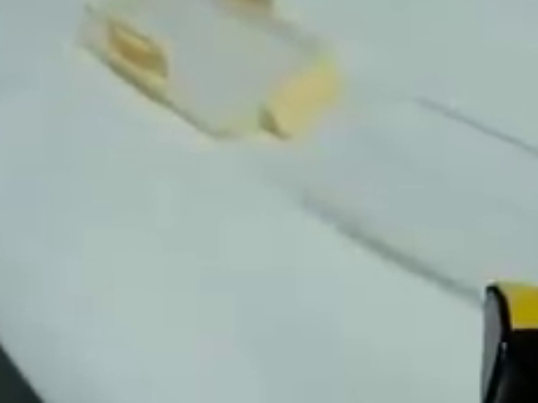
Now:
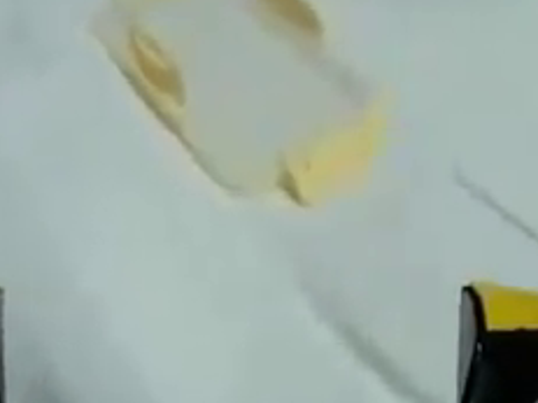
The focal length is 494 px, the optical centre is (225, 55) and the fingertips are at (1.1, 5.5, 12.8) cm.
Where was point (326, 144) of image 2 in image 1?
[293, 90]
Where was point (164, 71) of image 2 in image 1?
[147, 52]
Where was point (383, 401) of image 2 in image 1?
[382, 274]
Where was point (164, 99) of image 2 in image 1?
[148, 75]
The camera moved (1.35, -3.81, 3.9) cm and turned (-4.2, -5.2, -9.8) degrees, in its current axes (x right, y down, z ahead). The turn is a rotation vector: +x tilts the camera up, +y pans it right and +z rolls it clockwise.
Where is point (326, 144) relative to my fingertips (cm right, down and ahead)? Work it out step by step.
In image 1: (293, 90)
Lens distortion: small
Corrected for the turn = (293, 90) rotated by (4.2, 5.2, 9.8) degrees = (335, 69)
Parallax in y = 69 - 144 = -75 px
Pixels from centre = 69 - 55 = 14 px
Depth = (focal length * move down - pixels from centre * move ahead) / parallax = (494 * (-3.81) - 14 * 3.9) / (-75) = (-1882.14 - 54.6) / (-75) = -1936.74 / (-75) = 25.8 cm
Right of the camera ~ 5.4 cm
Down from the camera ~ 4.7 cm
From the fingertips = (right, down, depth) - fingertips = (5.4, 4.7, 25.8) - (1.1, 5.5, 12.8) = (4.3, -0.8, 13.0) cm
Between the fingers? no
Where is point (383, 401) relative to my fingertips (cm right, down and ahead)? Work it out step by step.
In image 1: (382, 274)
Lens distortion: too large to triangulate
Depth by eye ~ 15.1 cm
Right of the camera ~ 6.2 cm
Down from the camera ~ 13.5 cm
From the fingertips = (right, down, depth) - fingertips = (6.2, 13.5, 15.1) - (1.1, 5.5, 12.8) = (5.1, 8.0, 2.3) cm
Between the fingers? no
